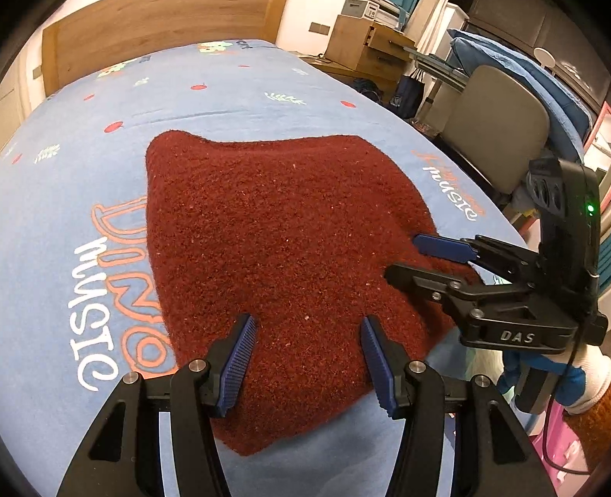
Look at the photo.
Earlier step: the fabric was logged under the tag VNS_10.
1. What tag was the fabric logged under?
VNS_10
2. What's the z-distance of the spot at pixel column 347, row 105 from the camera?
530 mm
3. camera to the orange-and-white printed lettering seen at column 112, row 290 distance pls
150 mm
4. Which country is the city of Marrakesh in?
Morocco
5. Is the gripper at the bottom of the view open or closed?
The gripper is open, with a gap between its two jaws.
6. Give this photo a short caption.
Grippers handling fuzzy fabric on a bed
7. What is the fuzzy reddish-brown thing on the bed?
It looks like a piece of fuzzy fabric, possibly a folded garment or a cushion cover.
